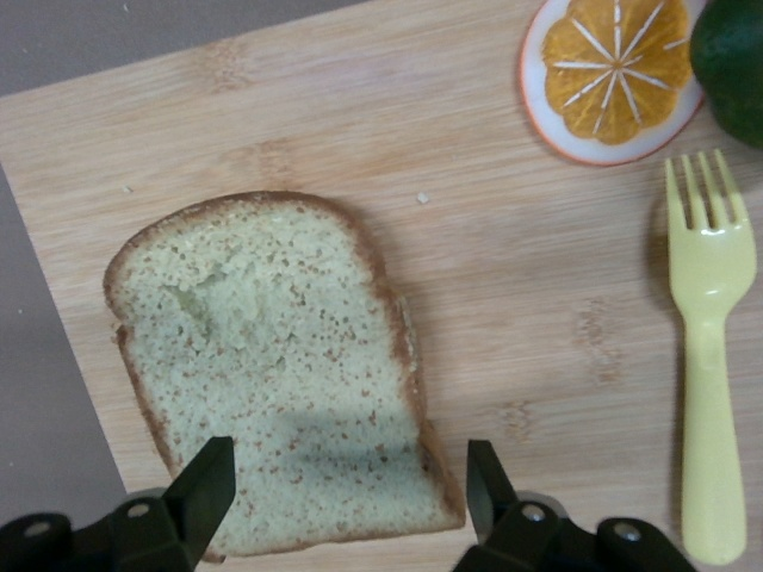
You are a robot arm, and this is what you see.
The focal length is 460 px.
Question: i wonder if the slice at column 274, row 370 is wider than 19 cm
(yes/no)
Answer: no

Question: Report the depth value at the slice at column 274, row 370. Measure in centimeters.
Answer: The camera is 17.4 cm from the slice at column 274, row 370.

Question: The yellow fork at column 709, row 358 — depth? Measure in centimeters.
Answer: Its depth is about 15.9 cm.

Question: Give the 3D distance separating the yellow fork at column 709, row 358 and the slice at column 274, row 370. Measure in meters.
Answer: Around 0.156 m.

